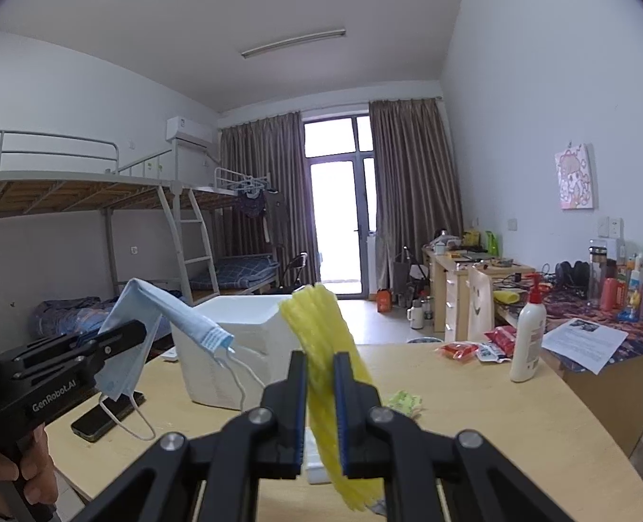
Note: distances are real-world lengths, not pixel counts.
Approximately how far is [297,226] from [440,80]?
2946mm

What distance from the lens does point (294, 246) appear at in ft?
12.967

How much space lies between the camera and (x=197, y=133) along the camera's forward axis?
11.092 feet

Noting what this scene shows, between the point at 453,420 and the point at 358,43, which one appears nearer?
the point at 453,420

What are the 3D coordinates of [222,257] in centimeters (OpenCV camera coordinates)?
(-142.6, -6.2, 402.4)

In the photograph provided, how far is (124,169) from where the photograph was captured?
2.088 meters

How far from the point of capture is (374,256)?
386.2 centimetres

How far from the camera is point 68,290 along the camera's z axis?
174.6 centimetres

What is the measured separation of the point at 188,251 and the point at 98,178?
227.2cm

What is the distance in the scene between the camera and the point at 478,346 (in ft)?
1.793

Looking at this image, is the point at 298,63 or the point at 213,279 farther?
the point at 298,63

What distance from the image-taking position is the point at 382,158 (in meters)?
3.547

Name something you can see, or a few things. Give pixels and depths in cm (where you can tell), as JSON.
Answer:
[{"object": "black phone", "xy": [105, 416]}, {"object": "cluttered desk", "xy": [602, 312]}, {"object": "wooden table", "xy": [515, 428], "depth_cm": 29.0}, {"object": "lotion pump bottle", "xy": [528, 335], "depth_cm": 38.9}, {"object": "small green-white wad", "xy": [403, 400], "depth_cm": 36.8}, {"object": "yellow foam net sleeve", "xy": [323, 340]}]

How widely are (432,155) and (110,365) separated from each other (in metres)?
3.873

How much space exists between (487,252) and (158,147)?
368.3 centimetres

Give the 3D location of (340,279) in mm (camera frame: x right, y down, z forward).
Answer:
(262, 251, 4066)

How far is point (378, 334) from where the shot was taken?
8.679 ft

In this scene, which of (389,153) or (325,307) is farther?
(389,153)
